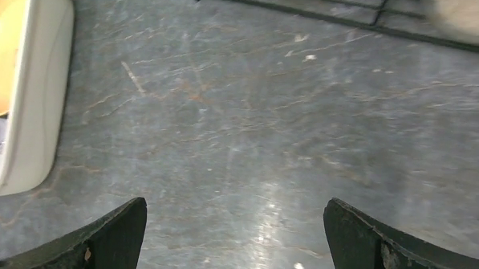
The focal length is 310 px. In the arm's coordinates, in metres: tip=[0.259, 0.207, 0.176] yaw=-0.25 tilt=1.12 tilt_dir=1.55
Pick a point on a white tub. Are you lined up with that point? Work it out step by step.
White tub: at (23, 164)
Going straight down, the gripper lands at: (308, 215)
Gap right in the image ≈ -0.348 m
Gap up in the image ≈ 0.071 m
Image right, in the arm's axes = (cos(yaw), sin(yaw)) = (cos(-0.25), sin(-0.25)) = (0.969, -0.247)
Image up, in the arm's axes = (-sin(yaw), cos(yaw)) = (0.247, 0.969)
Move = gap right × image right + gap up × image up = -0.348 × (0.969, -0.247) + 0.071 × (0.247, 0.969) = (-0.320, 0.155) m
New position = tip + move = (0.259, 0.207) + (-0.320, 0.155) = (-0.061, 0.362) m
Distance to move = √((-0.320)² + 0.155²) = 0.356 m
Lined up (within 0.02 m)? 0.356 ≥ 0.02, so no
